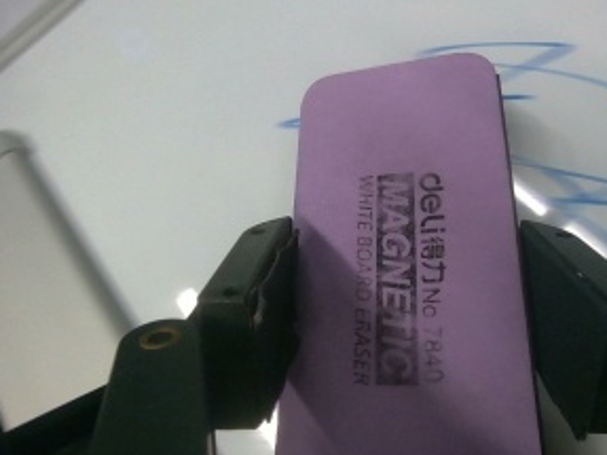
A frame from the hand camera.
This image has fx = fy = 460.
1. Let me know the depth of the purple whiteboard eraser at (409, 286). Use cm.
Somewhere near 8.3 centimeters.
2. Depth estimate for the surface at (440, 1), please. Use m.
It's 0.155 meters away.
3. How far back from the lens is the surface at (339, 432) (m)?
It's roughly 0.079 meters from the lens.
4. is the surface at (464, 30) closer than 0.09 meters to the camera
no
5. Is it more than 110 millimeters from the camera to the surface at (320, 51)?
yes
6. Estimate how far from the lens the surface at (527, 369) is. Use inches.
Depth: 2.8 inches.
